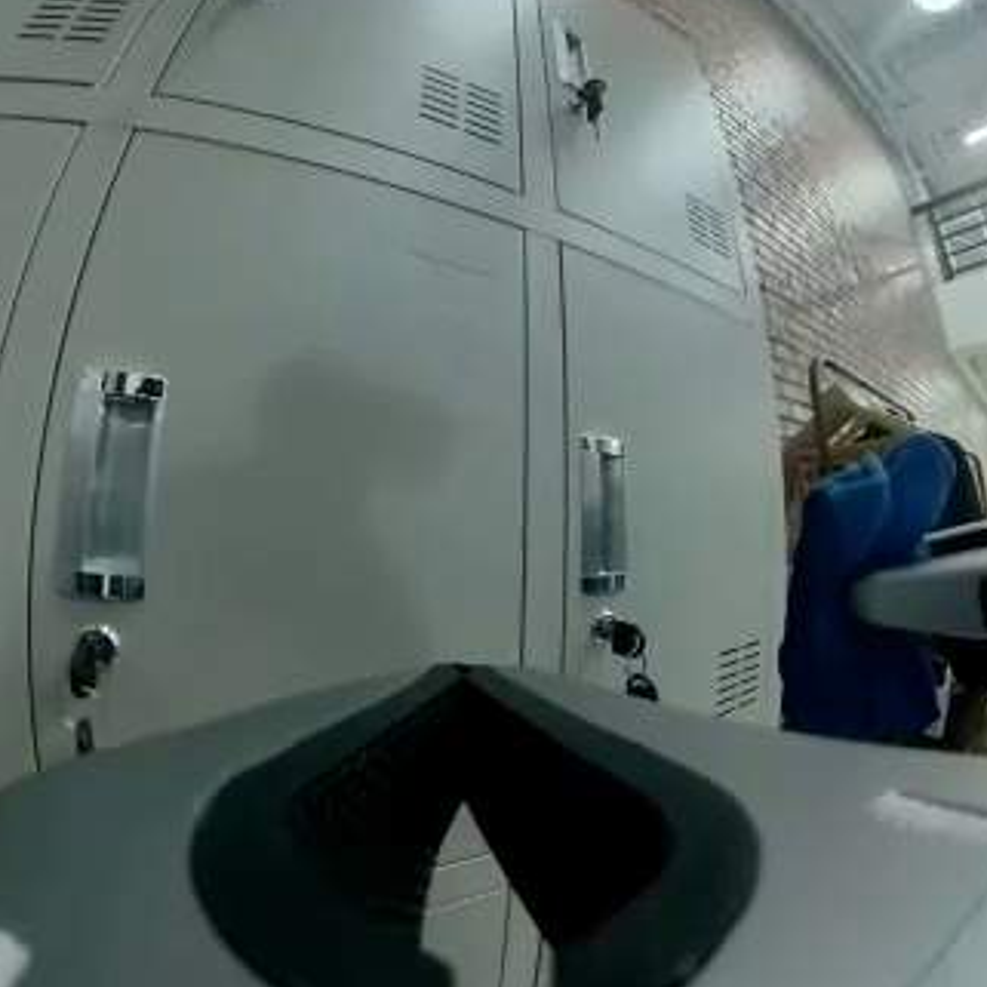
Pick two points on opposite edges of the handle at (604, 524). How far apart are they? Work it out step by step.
True size ≈ 10.7 cm
Edges: (604, 438), (604, 591)
Size in pixels = 591 − 438 = 153 px
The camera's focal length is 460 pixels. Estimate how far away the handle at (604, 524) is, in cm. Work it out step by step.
Distance from the camera = focal length × true size ÷ size in pixels = 460 × 10.7 ÷ 153 = 32.2 cm
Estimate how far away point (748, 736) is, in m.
0.07
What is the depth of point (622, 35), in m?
0.45
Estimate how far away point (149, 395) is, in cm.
19.8
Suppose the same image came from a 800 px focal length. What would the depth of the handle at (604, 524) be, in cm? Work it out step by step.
Distance from the camera = focal length × true size ÷ size in pixels = 800 × 10.7 ÷ 153 = 55.9 cm
